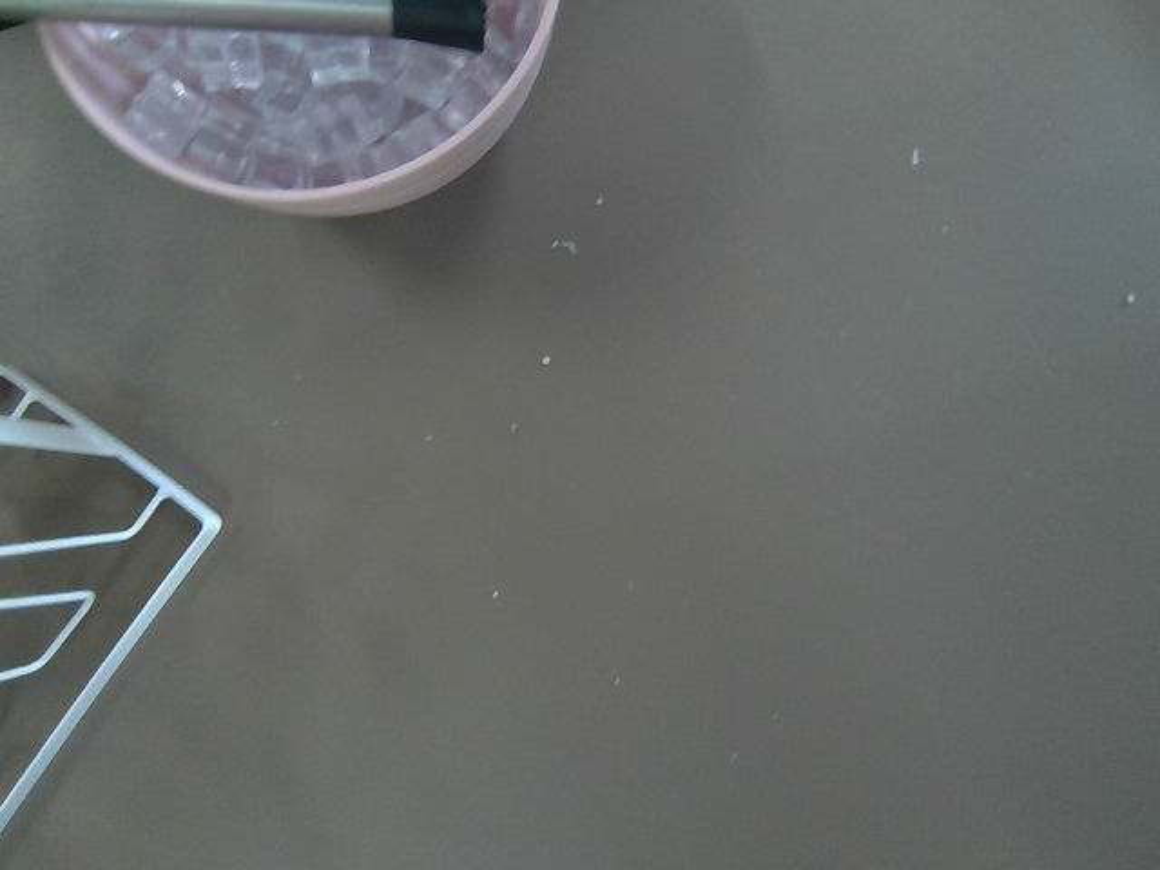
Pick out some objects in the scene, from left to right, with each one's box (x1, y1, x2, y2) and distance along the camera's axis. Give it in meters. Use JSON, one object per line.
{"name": "white wire rack", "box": [0, 366, 221, 834], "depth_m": 0.386}
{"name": "pink bowl", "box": [40, 0, 558, 216], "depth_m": 0.318}

